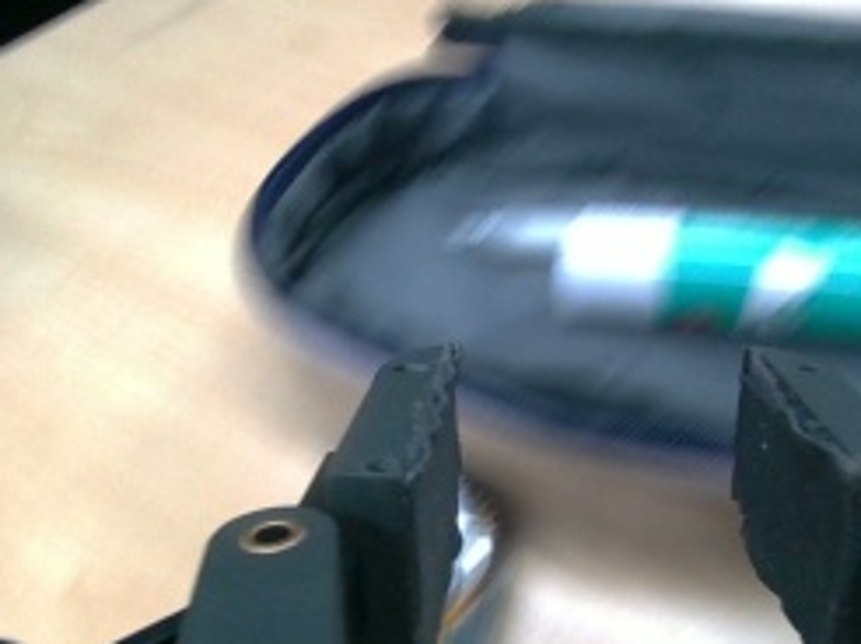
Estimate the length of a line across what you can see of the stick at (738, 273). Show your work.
True span: about 3.0 cm
Edges: (735, 338), (741, 215)
Span in the image = sqrt((741 - 735)^2 + (338 - 215)^2) = 123 px
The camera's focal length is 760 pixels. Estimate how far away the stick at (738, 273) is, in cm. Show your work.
Distance from the camera = focal length * true span / span in the image = 760 * 3.0 / 123 = 18.5 cm
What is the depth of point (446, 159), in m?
0.252
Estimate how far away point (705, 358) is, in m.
0.184
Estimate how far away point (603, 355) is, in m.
0.190
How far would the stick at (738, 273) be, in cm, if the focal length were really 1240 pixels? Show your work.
Distance from the camera = focal length * true span / span in the image = 1240 * 3.0 / 123 = 30.2 cm
